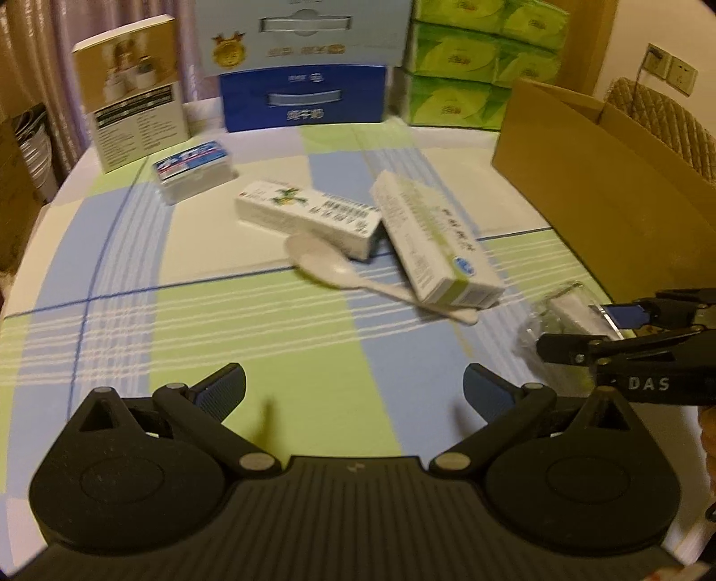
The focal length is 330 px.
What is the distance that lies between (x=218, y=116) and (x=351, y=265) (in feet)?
1.255

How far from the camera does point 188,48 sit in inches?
12.40

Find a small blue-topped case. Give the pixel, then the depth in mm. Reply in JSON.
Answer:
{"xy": [194, 174], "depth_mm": 302}

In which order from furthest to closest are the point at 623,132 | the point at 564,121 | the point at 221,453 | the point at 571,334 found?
the point at 623,132
the point at 564,121
the point at 571,334
the point at 221,453

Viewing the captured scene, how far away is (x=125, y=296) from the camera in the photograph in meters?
0.229

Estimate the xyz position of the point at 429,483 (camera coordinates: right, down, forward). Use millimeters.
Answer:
(14, 38, 54)

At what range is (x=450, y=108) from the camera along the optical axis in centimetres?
44.3

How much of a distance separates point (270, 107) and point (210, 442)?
0.446 m

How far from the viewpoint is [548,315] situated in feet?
0.619

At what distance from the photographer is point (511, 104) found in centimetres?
32.9

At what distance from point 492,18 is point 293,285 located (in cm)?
46.0

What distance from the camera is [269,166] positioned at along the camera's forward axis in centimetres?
35.9

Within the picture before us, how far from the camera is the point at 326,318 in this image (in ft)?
0.769

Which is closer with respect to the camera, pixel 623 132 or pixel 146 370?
pixel 146 370

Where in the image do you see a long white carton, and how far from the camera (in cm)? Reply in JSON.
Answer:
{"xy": [309, 215], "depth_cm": 26.3}

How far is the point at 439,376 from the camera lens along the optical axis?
209 mm

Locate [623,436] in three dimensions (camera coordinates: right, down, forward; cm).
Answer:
(6.3, 3.6, 5.4)

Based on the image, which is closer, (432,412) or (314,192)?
(432,412)

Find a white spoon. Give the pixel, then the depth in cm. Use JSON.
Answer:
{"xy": [331, 268], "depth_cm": 26.3}

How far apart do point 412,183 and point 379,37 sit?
0.253 m
